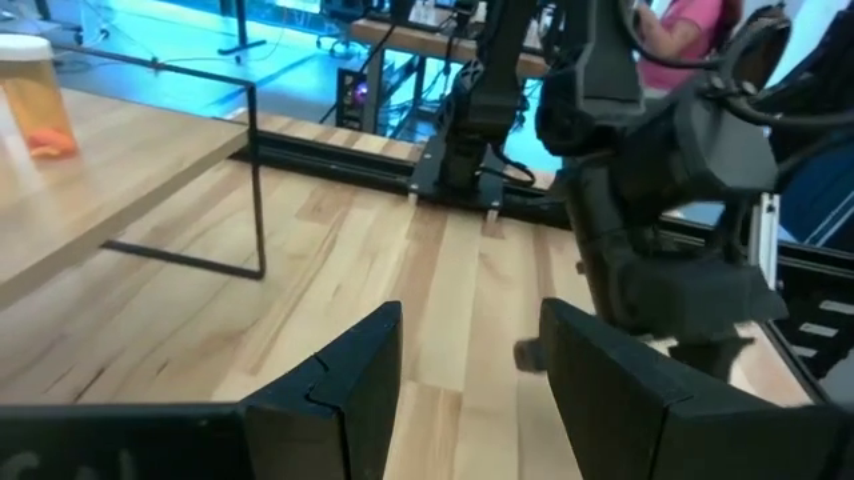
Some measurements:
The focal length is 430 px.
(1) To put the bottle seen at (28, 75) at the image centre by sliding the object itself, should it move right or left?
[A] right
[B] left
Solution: A
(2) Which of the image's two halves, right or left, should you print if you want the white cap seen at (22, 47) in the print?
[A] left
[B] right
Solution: A
